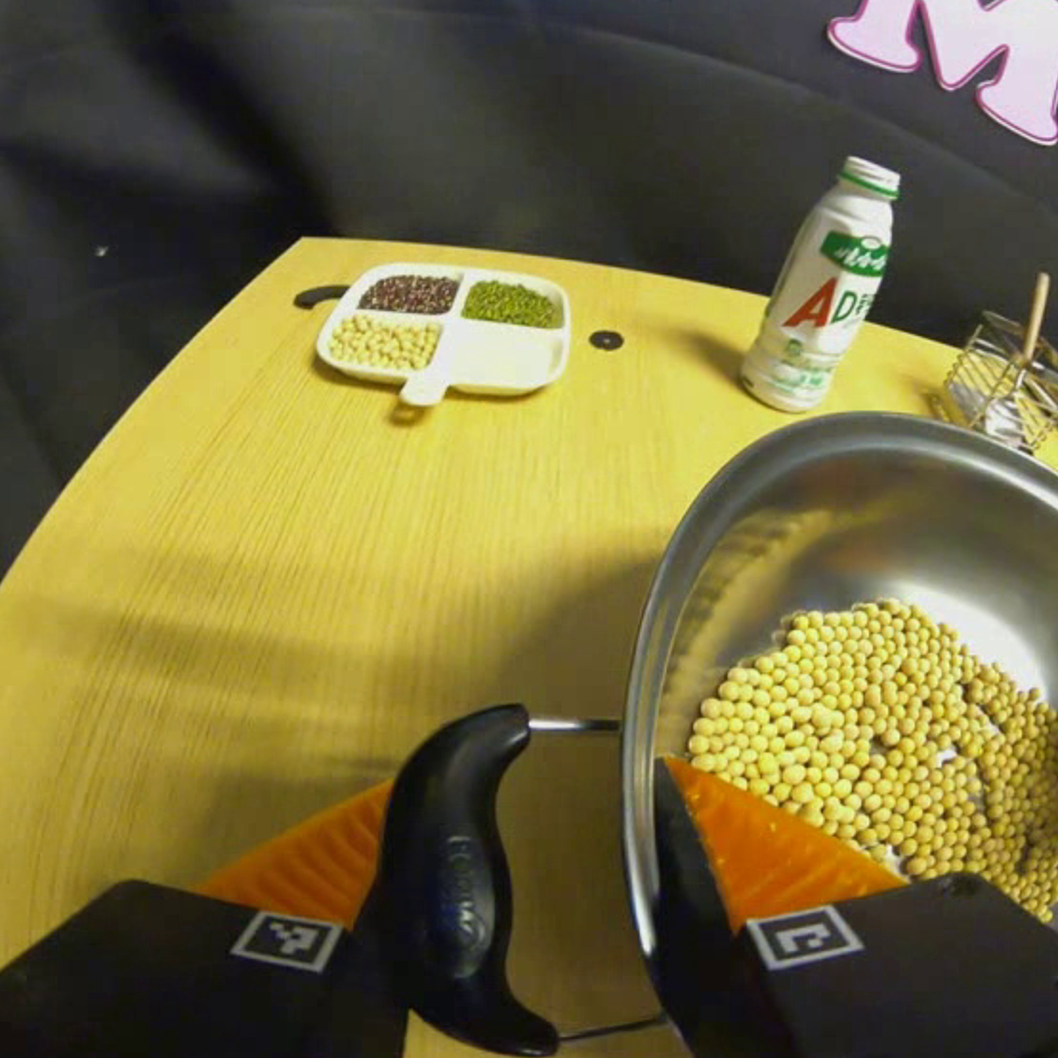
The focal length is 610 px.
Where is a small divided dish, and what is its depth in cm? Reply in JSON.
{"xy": [499, 359], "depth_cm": 36.5}
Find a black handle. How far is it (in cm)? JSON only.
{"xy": [440, 900], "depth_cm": 7.7}
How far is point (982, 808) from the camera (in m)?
0.161
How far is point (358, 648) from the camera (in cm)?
22.5
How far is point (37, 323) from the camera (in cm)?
46.5
